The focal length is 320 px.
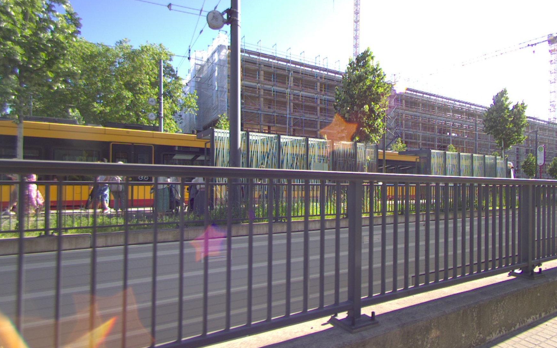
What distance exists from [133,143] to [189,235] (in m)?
6.92

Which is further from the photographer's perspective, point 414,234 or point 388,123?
point 388,123

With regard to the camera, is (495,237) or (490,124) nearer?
(495,237)

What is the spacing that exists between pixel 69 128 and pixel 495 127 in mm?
19363

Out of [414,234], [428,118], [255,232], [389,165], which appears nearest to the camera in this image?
[255,232]

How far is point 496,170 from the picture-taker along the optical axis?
18133 millimetres

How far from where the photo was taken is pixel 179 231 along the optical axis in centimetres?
706

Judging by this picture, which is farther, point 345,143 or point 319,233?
point 345,143

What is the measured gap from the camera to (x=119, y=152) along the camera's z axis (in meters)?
14.4

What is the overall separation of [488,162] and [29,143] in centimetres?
2174

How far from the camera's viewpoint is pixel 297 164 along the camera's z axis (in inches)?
458

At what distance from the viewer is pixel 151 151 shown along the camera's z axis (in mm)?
12850

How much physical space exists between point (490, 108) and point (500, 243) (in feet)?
54.2

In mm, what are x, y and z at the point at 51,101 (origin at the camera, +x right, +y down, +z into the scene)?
(-22636, -6935, 32510)

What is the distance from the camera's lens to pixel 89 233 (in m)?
6.28

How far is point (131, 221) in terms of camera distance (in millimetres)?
8103

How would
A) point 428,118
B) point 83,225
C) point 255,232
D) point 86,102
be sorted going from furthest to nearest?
point 428,118
point 86,102
point 255,232
point 83,225

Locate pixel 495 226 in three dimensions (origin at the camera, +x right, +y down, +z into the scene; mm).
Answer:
(2138, 496, 3040)

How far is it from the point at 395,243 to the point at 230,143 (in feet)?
20.4

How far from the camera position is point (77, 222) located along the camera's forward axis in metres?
7.48

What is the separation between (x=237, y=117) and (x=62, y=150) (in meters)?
8.70

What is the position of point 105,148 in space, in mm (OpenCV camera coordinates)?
(-6460, -908, 12097)

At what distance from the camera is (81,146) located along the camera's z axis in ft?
38.4
